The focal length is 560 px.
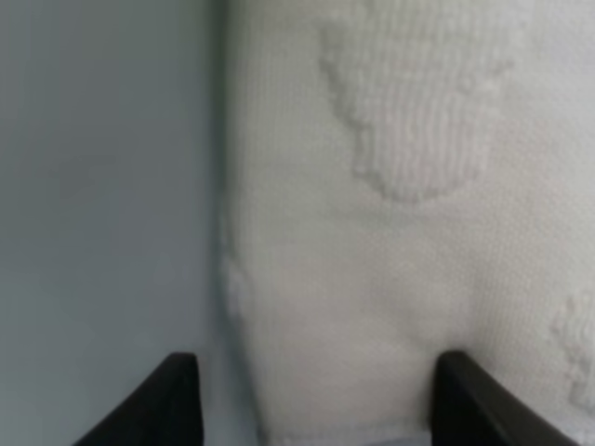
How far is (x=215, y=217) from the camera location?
10.7cm

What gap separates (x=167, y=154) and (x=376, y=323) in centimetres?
5.0

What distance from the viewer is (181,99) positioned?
0.325ft

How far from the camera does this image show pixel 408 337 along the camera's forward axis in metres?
0.109

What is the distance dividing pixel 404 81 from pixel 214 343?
0.211 feet

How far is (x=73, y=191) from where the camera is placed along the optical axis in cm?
10.7

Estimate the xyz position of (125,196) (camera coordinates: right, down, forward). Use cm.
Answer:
(-3.3, -0.5, 10.7)

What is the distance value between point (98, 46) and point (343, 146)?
4.5 centimetres

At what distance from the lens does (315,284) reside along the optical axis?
0.106 meters

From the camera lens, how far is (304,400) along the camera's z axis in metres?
0.114

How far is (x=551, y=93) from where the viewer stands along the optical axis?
9.3cm

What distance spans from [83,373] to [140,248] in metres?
0.033

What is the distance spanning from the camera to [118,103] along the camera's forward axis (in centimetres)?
10.0

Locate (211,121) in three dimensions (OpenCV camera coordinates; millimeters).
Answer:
(-16, -18, 100)

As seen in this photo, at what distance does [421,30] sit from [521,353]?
0.064 m

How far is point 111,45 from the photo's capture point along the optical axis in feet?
0.316

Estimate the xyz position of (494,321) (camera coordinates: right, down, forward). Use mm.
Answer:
(37, 18, 108)

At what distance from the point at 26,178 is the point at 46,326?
1.26 inches
